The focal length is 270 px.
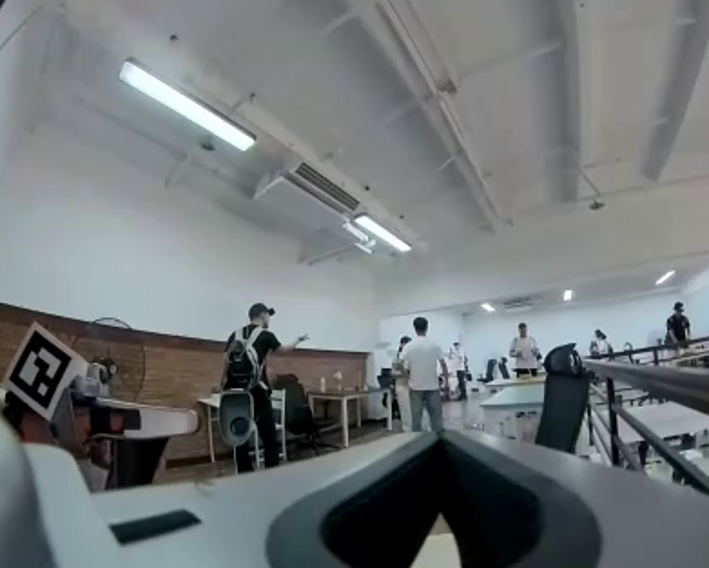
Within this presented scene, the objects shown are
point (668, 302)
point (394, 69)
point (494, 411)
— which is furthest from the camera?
point (668, 302)

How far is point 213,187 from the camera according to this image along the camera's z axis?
10.856 ft

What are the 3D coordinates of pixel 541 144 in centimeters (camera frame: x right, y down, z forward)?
(213.8, -176.9, 258.6)

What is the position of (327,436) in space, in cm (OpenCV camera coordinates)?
(-50.1, 225.1, 387.2)

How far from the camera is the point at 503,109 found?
2294mm

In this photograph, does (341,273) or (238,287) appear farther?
(341,273)

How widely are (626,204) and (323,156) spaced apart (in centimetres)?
448.6

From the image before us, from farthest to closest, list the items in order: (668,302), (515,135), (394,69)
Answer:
(668,302)
(515,135)
(394,69)

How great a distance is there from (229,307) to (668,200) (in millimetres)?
6519

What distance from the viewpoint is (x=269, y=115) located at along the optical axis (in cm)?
257.2

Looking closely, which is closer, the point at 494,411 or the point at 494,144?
the point at 494,411

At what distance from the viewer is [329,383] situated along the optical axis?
4.41 metres

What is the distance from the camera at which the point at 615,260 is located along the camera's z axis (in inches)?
111.59

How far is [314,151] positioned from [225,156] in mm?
970

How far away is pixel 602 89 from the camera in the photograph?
5.649ft

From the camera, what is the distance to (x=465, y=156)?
273.9 centimetres

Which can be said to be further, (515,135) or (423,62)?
(515,135)

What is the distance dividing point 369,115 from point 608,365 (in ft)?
9.42

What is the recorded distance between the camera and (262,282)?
3.90 m

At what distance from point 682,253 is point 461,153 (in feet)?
12.03

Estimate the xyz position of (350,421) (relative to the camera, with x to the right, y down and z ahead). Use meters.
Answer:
(-0.157, 2.409, 4.588)

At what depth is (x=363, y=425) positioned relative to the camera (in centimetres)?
462.6

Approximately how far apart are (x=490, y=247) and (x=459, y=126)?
8.150ft
